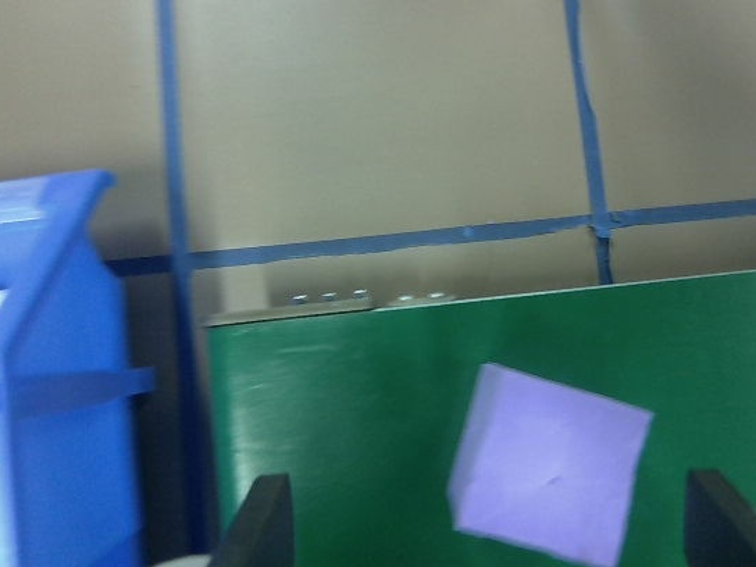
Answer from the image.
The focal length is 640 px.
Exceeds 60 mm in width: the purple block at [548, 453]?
Yep
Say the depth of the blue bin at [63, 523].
Roughly 25.9 cm from the viewpoint.
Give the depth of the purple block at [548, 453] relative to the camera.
Looks like 28.9 cm.
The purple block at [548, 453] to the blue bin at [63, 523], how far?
~20.4 cm
